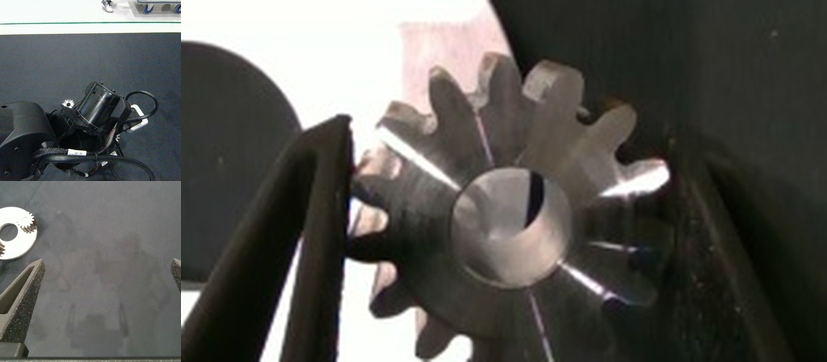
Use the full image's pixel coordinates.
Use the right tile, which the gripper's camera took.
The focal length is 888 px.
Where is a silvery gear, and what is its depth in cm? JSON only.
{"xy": [506, 221], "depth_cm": 11.4}
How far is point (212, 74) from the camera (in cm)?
17.8
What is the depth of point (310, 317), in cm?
8.9
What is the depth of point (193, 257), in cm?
18.4
